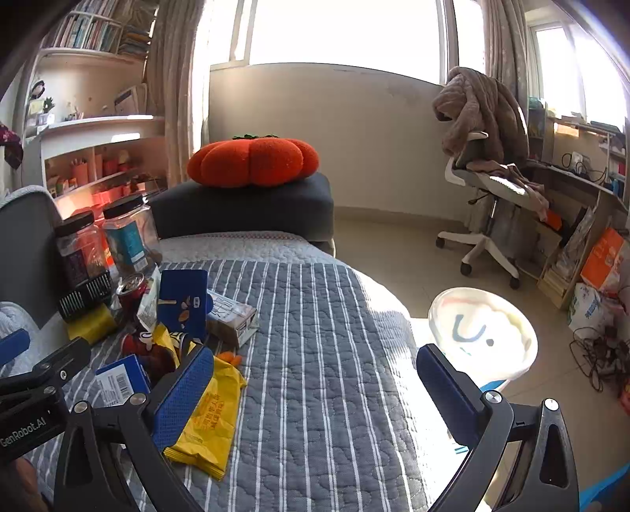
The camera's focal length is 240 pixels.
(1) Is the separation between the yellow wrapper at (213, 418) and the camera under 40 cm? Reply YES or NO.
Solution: YES.
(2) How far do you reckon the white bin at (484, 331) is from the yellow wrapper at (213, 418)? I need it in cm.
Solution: 44.5 cm.
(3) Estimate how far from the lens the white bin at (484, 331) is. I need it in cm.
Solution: 36.3 cm.
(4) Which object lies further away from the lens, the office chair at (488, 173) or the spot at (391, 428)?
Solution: The office chair at (488, 173).
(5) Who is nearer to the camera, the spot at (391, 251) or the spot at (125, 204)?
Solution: The spot at (125, 204).
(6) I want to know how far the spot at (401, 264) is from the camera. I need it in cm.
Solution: 109.2 cm.
